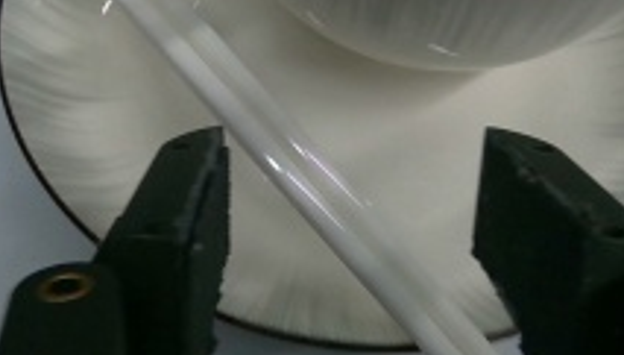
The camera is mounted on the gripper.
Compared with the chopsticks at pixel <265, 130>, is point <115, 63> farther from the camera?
yes
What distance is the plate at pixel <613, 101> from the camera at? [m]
0.172 m
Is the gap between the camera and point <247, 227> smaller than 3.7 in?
no
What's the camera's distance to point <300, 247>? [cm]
15.5 cm
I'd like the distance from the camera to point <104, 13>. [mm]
176 mm
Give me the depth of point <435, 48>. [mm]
132 mm
